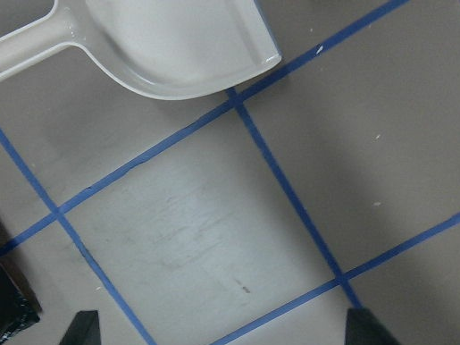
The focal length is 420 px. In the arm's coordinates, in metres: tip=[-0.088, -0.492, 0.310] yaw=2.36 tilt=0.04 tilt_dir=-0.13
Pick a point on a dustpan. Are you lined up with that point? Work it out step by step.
Dustpan: at (169, 49)
Spot straight below the gripper: (219, 183)
Offset right in the image ≈ -0.051 m
Offset up in the image ≈ 0.139 m
Image right, in the arm's axes = (cos(yaw), sin(yaw)) = (cos(2.36), sin(2.36)) = (-0.710, 0.704)
Image up, in the arm's axes = (-sin(yaw), cos(yaw)) = (-0.704, -0.710)
Move = offset right * image right + offset up * image up = -0.051 * (-0.710, 0.704) + 0.139 * (-0.704, -0.710) = (-0.062, -0.135) m
Goal = tip + move = (-0.088, -0.492) + (-0.062, -0.135) = (-0.150, -0.627) m
Distance to move = sqrt((-0.062)^2 + (-0.135)^2) = 0.149 m
Lined up (within 0.02 m)? 0.149 >= 0.02, so no
